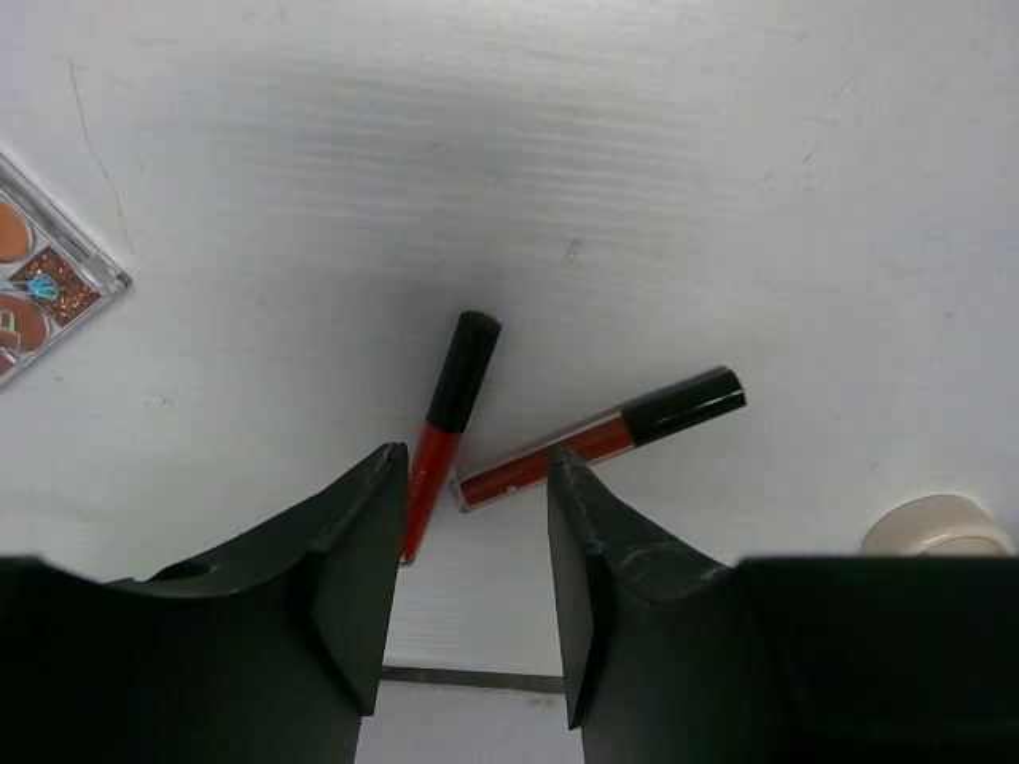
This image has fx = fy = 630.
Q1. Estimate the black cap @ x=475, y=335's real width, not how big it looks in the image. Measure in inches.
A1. 0.5

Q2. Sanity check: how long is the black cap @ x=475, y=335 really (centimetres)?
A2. 4.1

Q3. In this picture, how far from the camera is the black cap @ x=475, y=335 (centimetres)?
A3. 18.9

